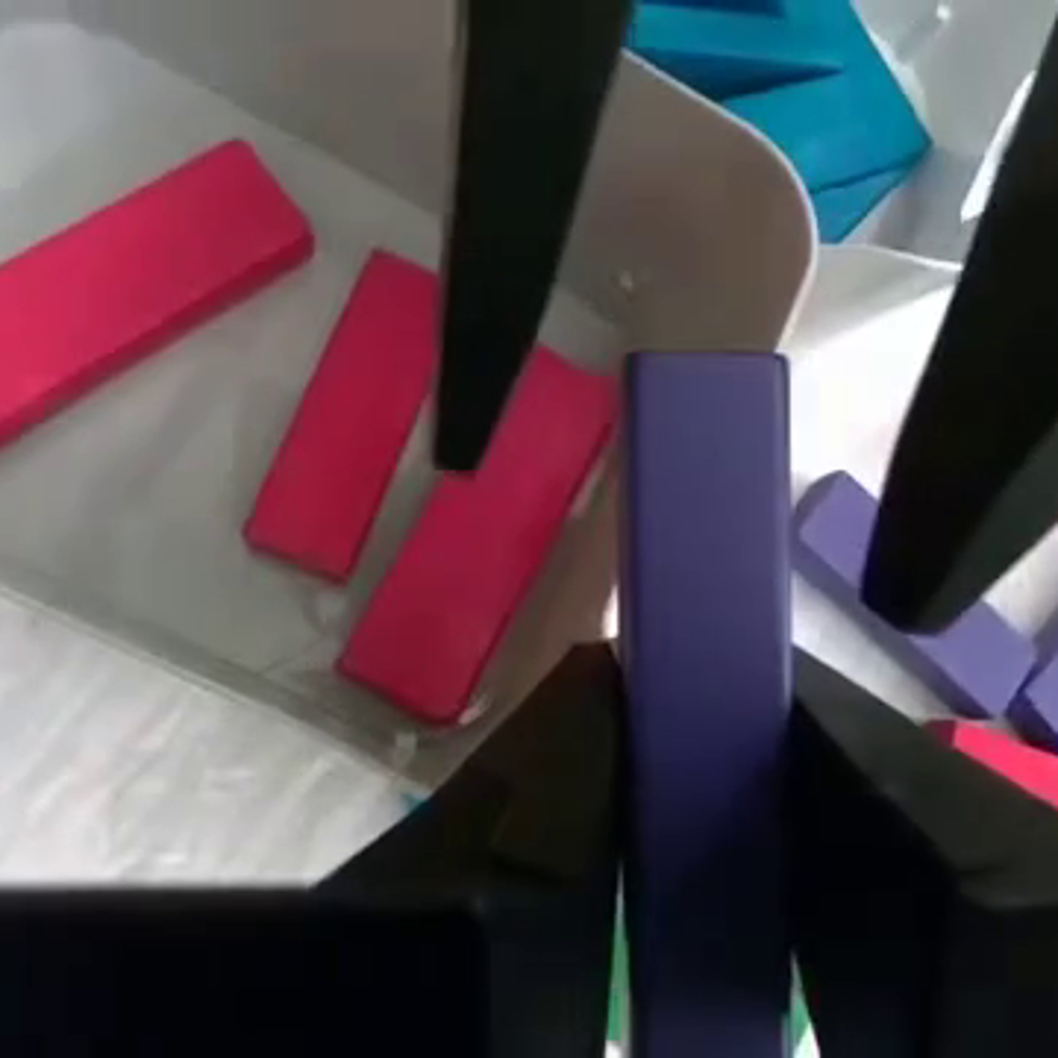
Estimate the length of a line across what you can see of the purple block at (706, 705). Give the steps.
Real span ≈ 1.4 cm
Edge pixels: (630, 705), (789, 705)
Span in the image = 789 - 630 = 159 px
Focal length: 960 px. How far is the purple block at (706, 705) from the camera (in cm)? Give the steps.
Distance = focal length * real span / span in the image = 960 * 1.4 / 159 = 8.5 cm
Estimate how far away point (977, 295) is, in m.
0.102
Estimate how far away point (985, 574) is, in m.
0.095
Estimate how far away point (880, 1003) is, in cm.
6.9
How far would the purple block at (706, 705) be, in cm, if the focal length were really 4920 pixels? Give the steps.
Distance = focal length * real span / span in the image = 4920 * 1.4 / 159 = 43.3 cm
